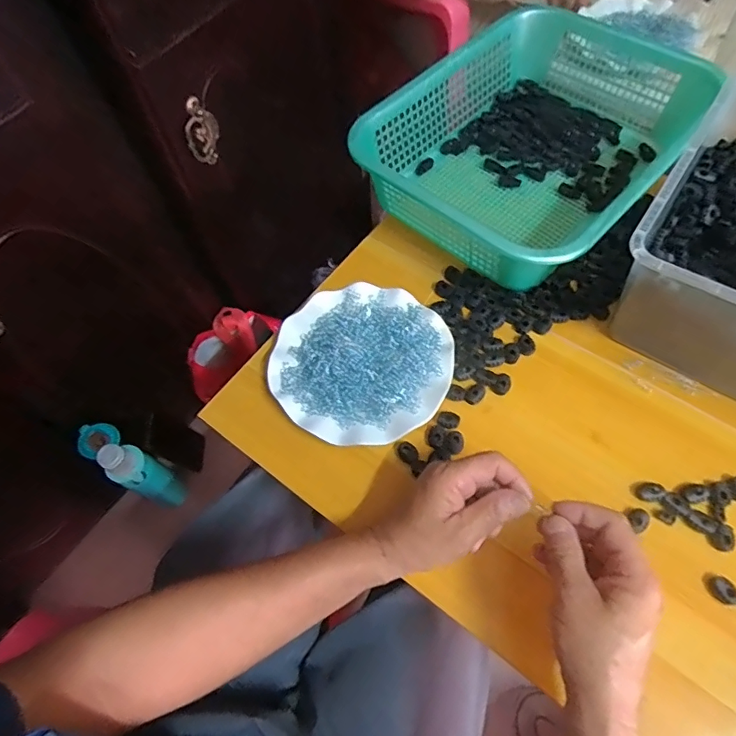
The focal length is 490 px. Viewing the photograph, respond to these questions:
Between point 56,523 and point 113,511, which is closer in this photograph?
point 56,523

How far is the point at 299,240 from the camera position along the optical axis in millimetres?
944

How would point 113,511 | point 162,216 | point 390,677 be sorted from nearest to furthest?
point 390,677 < point 162,216 < point 113,511

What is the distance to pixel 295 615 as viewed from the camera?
37.6 cm

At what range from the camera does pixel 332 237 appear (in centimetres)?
99.5

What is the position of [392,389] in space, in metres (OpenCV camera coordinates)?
(0.024, 0.021, 0.482)

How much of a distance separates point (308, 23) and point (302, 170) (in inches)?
8.96

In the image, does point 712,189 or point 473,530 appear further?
point 712,189

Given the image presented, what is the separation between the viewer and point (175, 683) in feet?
1.17

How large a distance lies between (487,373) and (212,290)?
1.752ft

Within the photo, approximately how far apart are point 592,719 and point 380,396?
28.7 cm

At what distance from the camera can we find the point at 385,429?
0.47 meters

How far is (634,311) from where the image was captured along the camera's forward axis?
0.47 metres

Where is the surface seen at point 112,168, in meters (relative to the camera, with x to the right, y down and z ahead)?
(-0.314, -0.245, 0.590)

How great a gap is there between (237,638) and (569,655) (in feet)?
0.76

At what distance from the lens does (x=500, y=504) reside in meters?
0.38

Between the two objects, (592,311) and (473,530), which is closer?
(473,530)

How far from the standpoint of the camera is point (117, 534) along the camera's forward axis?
0.91 m

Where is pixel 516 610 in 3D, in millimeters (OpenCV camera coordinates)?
(132, 216, 438)

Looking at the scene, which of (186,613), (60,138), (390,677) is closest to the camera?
(186,613)

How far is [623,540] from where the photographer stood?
1.118 ft

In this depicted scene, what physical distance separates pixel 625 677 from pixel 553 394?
25.5cm

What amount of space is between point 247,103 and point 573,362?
1.818 feet
